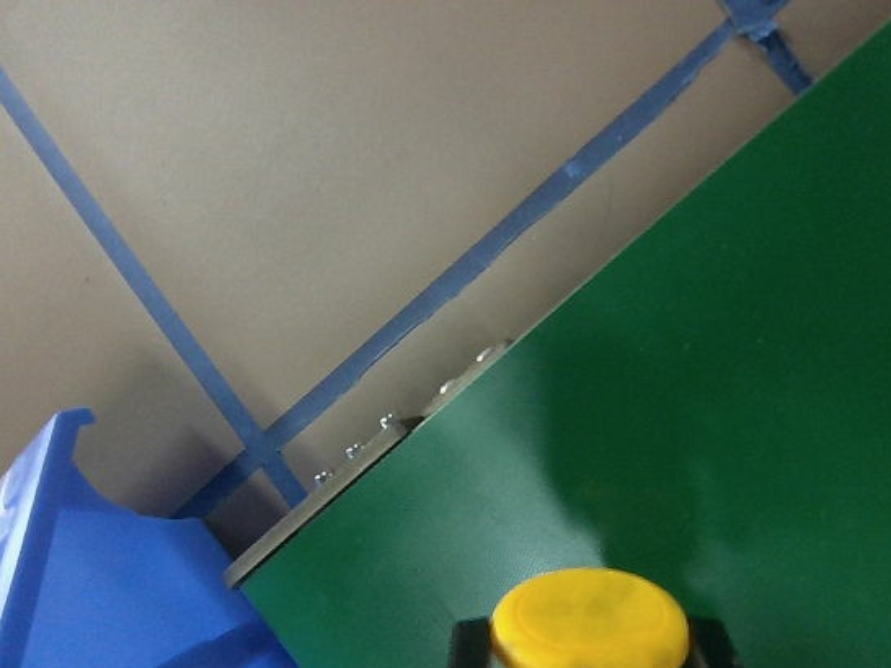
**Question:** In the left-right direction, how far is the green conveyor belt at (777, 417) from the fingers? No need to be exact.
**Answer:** Right 52mm.

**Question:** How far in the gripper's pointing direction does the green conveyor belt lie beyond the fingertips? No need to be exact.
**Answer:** 39mm.

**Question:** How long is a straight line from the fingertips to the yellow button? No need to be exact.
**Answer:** 23mm.

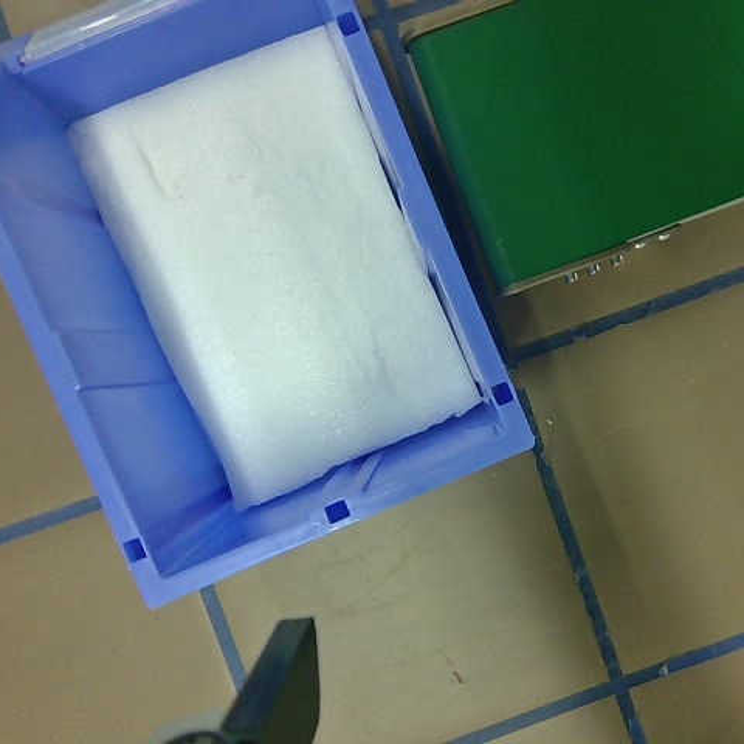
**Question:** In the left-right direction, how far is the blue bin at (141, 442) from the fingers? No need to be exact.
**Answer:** Left 187mm.

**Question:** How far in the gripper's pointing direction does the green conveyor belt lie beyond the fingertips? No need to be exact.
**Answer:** 267mm.

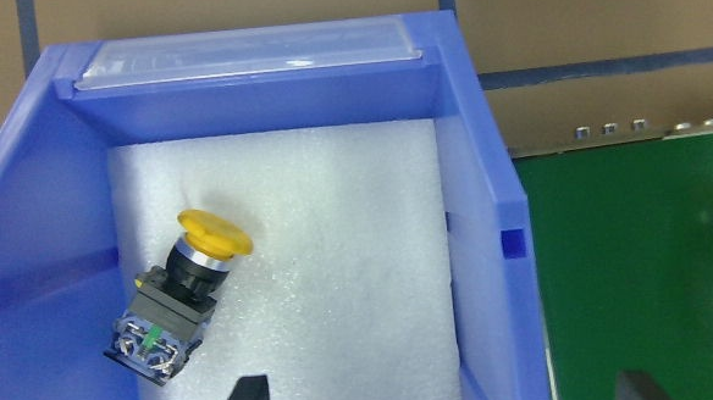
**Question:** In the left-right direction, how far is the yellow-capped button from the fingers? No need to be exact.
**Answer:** Left 98mm.

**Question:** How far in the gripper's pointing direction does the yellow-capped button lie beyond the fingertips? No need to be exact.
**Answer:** 106mm.

